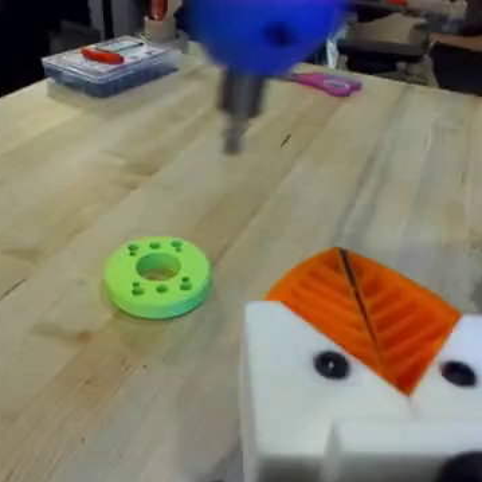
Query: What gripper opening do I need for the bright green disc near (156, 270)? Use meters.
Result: It measures about 0.087 m.
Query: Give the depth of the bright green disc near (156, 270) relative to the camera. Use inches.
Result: I'd estimate 17.1 in.
